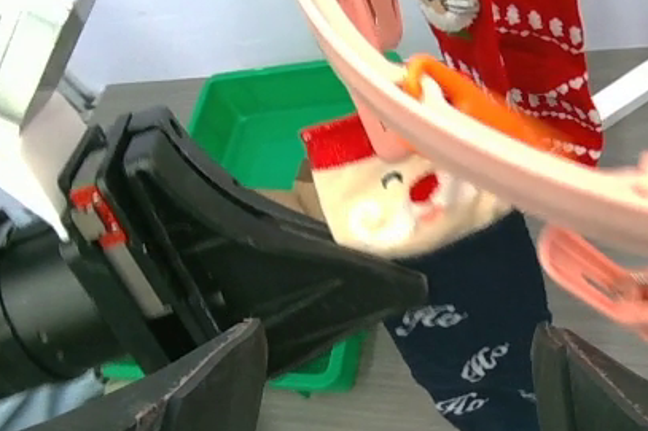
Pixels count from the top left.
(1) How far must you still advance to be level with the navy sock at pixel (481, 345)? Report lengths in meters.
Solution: 0.081
